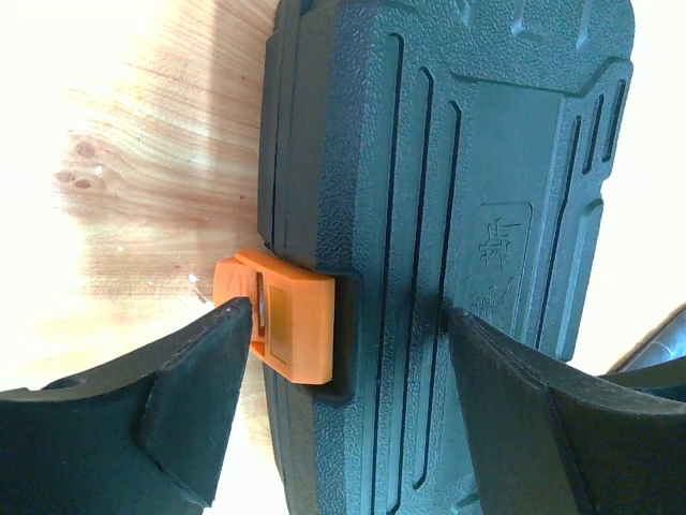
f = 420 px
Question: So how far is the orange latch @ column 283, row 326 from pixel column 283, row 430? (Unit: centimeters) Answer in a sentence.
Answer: Measured point to point, the orange latch @ column 283, row 326 and pixel column 283, row 430 are 5.4 cm apart.

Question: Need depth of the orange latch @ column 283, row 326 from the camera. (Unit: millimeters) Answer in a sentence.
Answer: The estimated depth of the orange latch @ column 283, row 326 from the camera is 133 mm.

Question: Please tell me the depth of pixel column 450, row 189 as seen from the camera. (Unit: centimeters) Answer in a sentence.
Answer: The camera is separated from pixel column 450, row 189 by 13.5 cm.

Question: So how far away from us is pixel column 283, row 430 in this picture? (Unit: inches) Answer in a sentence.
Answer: Pixel column 283, row 430 lies at roughly 6.4 in from the camera.

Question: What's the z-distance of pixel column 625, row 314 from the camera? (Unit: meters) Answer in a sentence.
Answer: Pixel column 625, row 314 is at a depth of 0.354 m.

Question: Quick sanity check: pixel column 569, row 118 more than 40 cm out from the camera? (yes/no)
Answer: no

